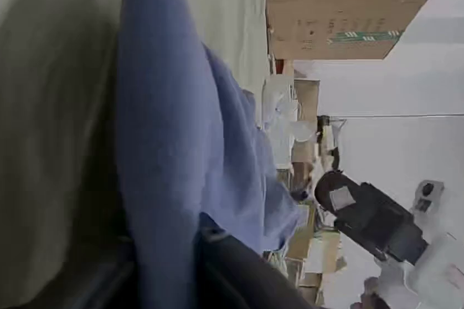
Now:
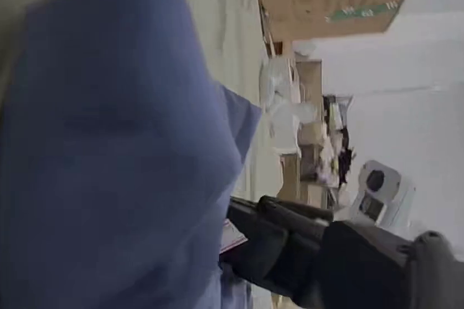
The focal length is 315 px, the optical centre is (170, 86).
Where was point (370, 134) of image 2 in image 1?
[362, 157]
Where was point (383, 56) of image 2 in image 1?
[380, 81]
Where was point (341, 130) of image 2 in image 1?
[332, 151]
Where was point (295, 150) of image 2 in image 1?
[288, 166]
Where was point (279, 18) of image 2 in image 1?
[283, 37]
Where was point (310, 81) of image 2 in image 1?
[306, 101]
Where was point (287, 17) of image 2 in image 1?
[290, 36]
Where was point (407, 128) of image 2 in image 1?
[398, 154]
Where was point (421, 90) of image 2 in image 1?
[415, 117]
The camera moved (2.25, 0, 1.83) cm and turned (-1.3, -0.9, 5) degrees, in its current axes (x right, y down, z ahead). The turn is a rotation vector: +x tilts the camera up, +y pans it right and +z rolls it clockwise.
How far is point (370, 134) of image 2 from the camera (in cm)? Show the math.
Same point in image 1: (362, 157)
Lens distortion: too large to triangulate
Estimated depth: about 240.6 cm
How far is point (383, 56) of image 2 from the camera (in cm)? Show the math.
Same point in image 1: (380, 81)
Lens distortion: too large to triangulate
Estimated depth: about 240.8 cm
